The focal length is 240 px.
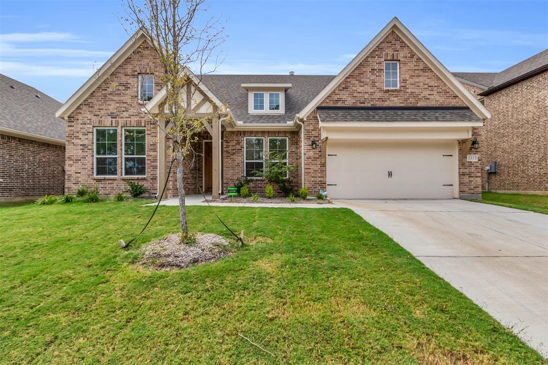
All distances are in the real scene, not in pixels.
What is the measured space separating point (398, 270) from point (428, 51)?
10.1 meters

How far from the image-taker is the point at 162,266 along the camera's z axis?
3.57 m

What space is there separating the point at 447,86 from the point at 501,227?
6931mm

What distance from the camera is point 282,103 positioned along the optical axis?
12055 millimetres

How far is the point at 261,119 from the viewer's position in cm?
1148

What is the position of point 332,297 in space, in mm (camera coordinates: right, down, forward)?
(699, 1370, 2883)

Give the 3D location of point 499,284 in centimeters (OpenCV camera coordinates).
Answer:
(300, 136, 321)

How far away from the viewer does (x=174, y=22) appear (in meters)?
4.00

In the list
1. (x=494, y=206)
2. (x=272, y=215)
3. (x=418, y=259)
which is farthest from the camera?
(x=494, y=206)

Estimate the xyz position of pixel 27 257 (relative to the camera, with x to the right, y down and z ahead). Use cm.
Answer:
(-399, 121, 390)

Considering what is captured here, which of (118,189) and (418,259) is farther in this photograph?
(118,189)

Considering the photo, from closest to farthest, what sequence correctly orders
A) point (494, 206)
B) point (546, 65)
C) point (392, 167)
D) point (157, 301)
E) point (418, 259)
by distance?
point (157, 301), point (418, 259), point (494, 206), point (392, 167), point (546, 65)

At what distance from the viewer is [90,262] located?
372cm

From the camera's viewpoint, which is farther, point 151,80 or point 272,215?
point 151,80

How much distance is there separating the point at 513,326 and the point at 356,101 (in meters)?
9.21

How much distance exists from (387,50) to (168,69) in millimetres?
9575

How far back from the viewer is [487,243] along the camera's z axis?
4730mm

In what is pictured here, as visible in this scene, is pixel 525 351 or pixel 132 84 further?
pixel 132 84

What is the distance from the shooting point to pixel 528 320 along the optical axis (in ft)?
8.29

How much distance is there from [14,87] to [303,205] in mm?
17564

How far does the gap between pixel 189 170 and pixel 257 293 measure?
30.2ft

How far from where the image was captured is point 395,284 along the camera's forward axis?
3.14 m

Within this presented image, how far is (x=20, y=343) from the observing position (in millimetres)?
2285
